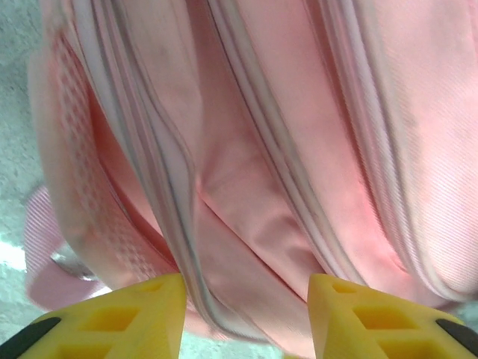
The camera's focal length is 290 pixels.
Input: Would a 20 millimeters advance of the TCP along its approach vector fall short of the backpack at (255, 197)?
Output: Yep
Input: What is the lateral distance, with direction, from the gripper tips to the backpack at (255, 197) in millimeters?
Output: 5 millimeters to the right
